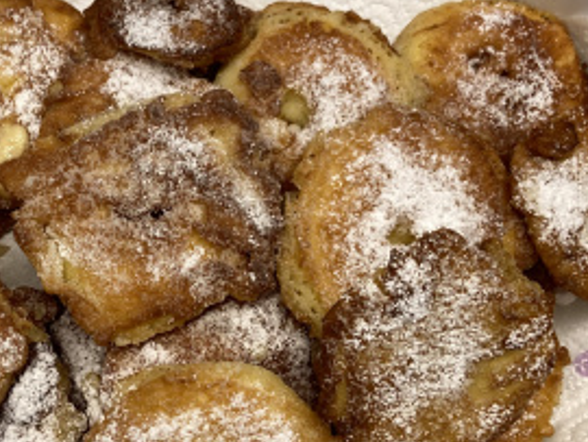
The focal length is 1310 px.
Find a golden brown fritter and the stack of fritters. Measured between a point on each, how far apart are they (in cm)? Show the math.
Golden brown fritter: pixel (151, 216), depth ≈ 37.8 cm
Stack of fritters: pixel (166, 266), depth ≈ 37.4 cm
Gap in the image plane ≈ 1.5 cm
Depth gap = 37.8 - 37.4 = 0.4 cm
Total distance = √(gap in the image plane² + depth gap²) = √(1.5² + 0.4²) = 1.6 cm
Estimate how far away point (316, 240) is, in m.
0.377
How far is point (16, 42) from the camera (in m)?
0.402
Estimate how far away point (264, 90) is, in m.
0.393
